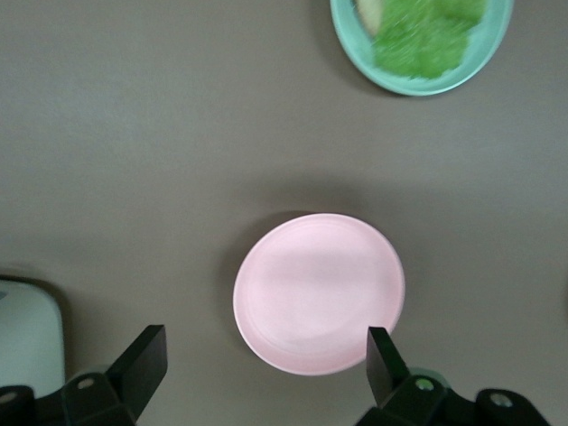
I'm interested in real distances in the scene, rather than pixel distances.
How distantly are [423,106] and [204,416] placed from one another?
0.46 metres

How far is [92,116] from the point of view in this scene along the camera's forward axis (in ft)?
1.18

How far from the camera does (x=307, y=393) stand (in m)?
0.45

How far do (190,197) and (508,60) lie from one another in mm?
402

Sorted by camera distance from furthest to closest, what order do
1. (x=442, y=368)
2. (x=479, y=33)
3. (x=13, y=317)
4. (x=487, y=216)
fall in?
(x=442, y=368) > (x=487, y=216) > (x=479, y=33) > (x=13, y=317)

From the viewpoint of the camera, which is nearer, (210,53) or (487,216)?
(210,53)

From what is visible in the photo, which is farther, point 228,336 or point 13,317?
point 228,336

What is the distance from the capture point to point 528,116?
16.63 inches

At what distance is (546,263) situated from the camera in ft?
1.51

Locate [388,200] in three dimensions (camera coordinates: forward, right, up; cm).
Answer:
(41.8, 12.5, 1.5)

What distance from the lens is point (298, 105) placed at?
38.5 cm

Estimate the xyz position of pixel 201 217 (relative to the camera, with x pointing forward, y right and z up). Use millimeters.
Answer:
(392, -92, -5)

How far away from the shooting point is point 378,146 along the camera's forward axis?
0.40m

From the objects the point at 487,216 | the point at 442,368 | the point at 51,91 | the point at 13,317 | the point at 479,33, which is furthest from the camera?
the point at 442,368

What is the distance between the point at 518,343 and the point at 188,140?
0.51m

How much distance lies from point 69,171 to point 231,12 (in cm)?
23.6

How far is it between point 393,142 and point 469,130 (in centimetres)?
9.7

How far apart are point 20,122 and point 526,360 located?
0.69 m

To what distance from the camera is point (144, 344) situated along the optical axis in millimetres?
131

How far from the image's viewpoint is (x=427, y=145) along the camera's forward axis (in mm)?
412

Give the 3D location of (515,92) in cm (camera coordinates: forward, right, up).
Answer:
(41.5, 27.8, 14.5)

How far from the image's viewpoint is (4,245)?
37.0 cm
